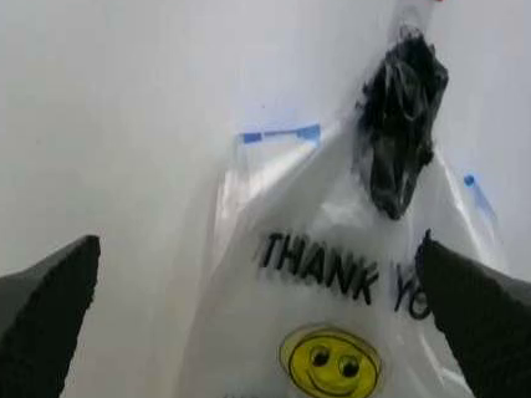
1. Where along the depth axis is the small black scrap seen at (403, 95), counting from the camera?
(A) 723 mm
(B) 374 mm
(B)
2. Does the small black scrap seen at (403, 95) have a width larger than 40 mm?
(A) No
(B) Yes
(B)
